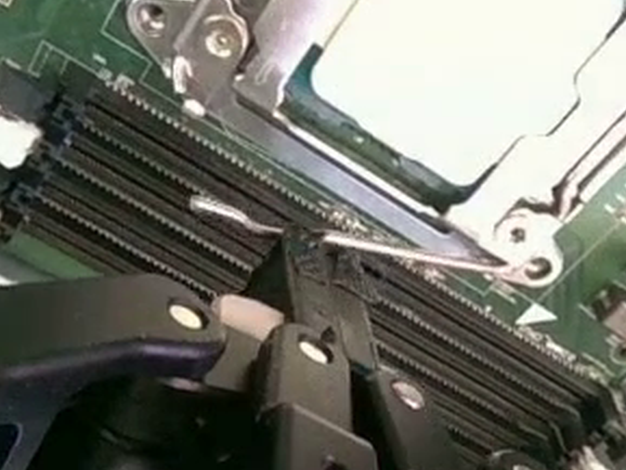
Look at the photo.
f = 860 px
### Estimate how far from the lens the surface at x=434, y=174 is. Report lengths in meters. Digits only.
0.172

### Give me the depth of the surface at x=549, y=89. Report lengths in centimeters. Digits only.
16.2

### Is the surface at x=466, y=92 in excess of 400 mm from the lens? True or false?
False

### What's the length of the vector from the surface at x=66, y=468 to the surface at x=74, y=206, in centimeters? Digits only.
8.5

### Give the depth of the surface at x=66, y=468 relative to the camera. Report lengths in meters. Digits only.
0.101

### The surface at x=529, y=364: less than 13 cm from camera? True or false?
False

